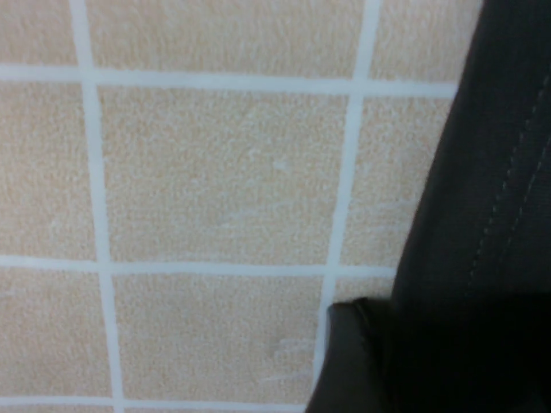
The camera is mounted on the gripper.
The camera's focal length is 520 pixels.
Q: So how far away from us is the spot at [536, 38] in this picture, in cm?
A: 8.9 centimetres
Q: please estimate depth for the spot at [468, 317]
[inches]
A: 4.3 inches
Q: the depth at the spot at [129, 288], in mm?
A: 110 millimetres
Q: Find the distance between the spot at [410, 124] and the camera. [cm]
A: 9.8 centimetres
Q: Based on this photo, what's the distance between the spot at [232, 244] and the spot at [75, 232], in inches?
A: 1.2 inches
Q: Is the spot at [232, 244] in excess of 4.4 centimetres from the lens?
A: yes
